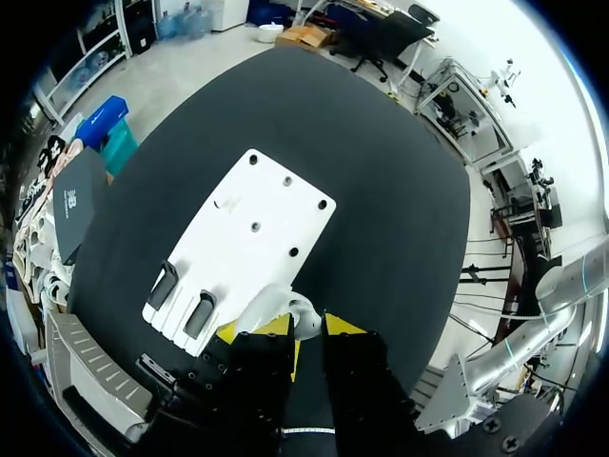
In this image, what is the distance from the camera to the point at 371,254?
1.013 feet

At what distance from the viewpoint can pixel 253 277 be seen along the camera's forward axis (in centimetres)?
24.8

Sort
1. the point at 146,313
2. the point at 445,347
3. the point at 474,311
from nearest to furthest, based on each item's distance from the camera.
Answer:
1. the point at 146,313
2. the point at 445,347
3. the point at 474,311

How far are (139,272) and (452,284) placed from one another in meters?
0.590

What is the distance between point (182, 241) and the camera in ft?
0.749

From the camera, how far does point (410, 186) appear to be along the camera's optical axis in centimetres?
36.0

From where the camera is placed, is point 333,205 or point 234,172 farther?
point 333,205

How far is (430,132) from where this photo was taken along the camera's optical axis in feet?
1.408

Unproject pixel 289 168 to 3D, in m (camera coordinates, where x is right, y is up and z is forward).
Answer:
(-0.029, 0.109, 0.293)

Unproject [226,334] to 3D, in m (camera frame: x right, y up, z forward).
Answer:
(-0.049, -0.057, 0.103)

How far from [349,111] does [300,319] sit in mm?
403

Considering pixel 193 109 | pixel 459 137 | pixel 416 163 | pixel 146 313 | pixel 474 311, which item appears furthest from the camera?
pixel 459 137

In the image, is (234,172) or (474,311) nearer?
(234,172)

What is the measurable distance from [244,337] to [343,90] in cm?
48.7

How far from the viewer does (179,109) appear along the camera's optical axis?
0.841ft

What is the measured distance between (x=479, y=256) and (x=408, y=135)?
6.573 feet

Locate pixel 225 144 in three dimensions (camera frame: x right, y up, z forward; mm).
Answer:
(-130, 149, 272)

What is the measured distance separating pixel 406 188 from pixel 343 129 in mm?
168

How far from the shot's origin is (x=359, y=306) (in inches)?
11.42

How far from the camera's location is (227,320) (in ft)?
0.755

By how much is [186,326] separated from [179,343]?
1.99 inches

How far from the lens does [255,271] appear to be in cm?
25.0

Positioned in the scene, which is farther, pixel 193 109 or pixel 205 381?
pixel 193 109
